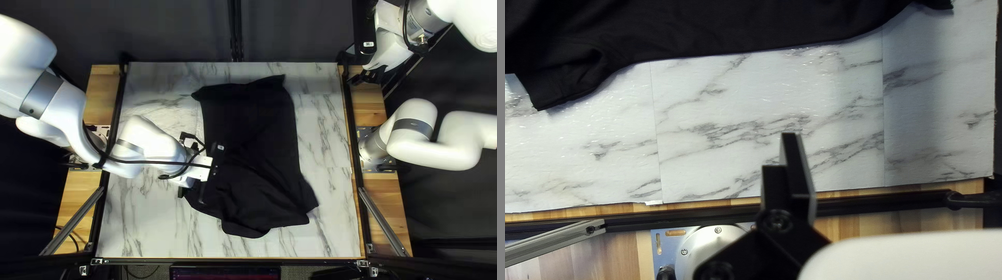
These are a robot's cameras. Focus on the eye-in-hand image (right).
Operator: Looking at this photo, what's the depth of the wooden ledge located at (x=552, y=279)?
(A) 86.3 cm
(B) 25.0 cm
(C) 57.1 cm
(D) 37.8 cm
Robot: C
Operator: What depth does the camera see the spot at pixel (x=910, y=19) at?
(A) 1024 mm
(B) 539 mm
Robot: B
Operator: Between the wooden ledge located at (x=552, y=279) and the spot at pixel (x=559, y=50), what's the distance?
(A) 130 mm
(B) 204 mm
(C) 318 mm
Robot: C
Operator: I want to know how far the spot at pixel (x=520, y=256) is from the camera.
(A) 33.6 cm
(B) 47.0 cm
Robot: B
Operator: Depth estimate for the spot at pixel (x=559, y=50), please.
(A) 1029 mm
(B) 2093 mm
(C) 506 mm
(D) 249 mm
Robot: C
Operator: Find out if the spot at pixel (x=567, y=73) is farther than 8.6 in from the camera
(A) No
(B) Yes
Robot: B
